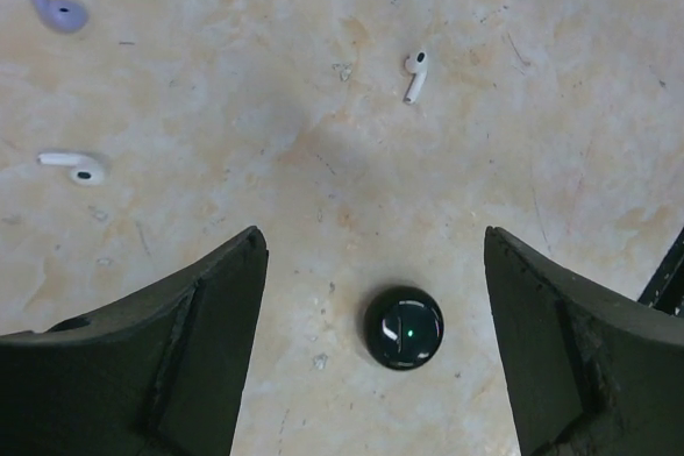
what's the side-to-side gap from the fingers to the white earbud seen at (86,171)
Left 0.148 m

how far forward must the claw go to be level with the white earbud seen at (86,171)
Approx. 0.069 m

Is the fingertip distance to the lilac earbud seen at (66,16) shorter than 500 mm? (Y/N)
Y

